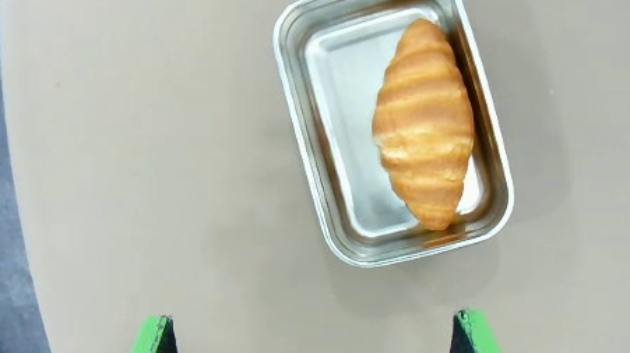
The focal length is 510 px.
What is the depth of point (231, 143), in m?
0.402
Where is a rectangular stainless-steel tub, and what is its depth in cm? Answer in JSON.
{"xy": [335, 36], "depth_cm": 37.1}
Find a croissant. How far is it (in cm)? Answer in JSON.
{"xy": [423, 123], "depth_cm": 32.2}
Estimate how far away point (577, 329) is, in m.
0.351
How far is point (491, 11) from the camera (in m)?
0.347
